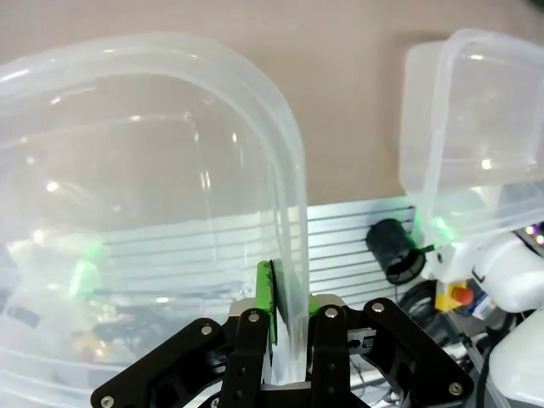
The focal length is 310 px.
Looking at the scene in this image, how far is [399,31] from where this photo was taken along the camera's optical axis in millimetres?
262

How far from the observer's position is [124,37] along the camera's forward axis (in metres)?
0.23

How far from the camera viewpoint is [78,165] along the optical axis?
0.27 m

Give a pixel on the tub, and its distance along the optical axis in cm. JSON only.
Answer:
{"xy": [169, 127], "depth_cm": 26.3}

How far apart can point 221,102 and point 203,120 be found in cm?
2.3

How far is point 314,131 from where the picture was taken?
310 millimetres

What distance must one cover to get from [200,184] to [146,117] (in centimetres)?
8.2

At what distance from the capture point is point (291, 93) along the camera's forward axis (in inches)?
11.26

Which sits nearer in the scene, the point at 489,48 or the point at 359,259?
the point at 489,48

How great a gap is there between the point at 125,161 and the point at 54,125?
88mm

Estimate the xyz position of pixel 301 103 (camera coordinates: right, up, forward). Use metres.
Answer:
(0.029, 0.106, 0.292)

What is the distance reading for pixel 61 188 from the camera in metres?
0.27

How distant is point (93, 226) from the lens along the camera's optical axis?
0.29 metres

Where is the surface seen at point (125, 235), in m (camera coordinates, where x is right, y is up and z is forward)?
(-0.156, -0.026, 0.303)

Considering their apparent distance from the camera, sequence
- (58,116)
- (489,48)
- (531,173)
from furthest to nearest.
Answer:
(531,173)
(489,48)
(58,116)

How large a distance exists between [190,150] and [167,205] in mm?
61

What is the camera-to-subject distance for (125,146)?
265 millimetres

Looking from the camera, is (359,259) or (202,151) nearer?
(202,151)
